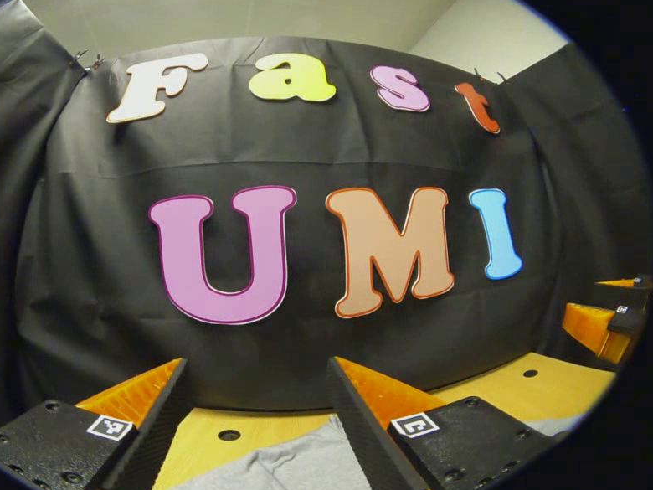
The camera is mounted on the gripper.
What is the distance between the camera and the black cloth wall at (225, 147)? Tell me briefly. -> About 54.1 cm.
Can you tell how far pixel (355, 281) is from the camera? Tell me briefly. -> Depth: 54.9 cm.
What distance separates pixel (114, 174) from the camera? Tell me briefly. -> Depth: 46.4 cm.
